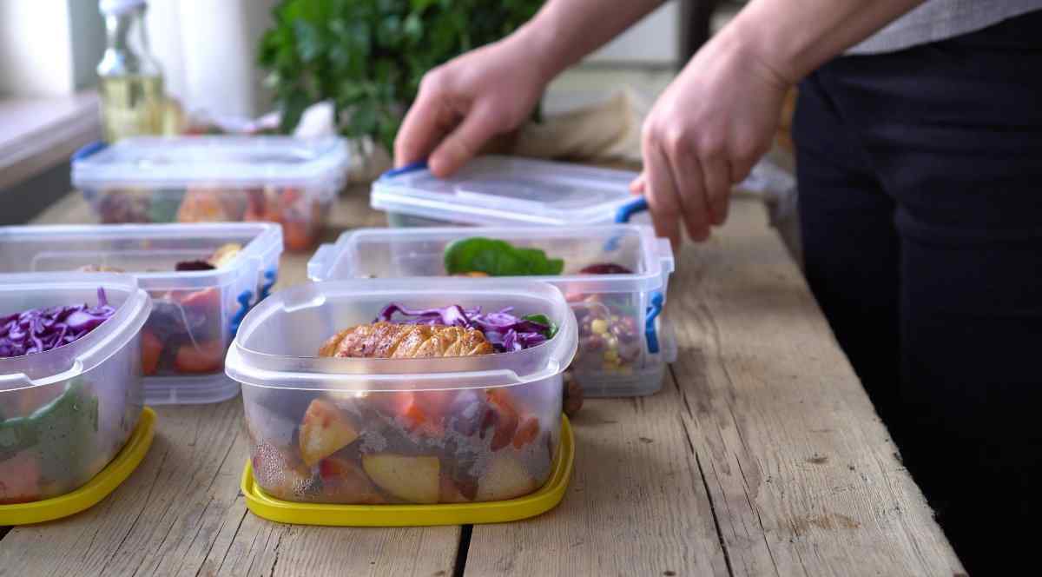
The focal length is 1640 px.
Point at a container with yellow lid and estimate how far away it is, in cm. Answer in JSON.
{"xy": [401, 404], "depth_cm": 75.9}
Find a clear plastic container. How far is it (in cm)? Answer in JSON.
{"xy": [592, 296], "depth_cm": 92.4}
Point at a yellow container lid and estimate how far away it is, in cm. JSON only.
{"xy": [416, 513], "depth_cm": 77.8}
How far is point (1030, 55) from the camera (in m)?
1.005
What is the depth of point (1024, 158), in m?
1.013
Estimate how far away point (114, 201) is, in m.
1.254
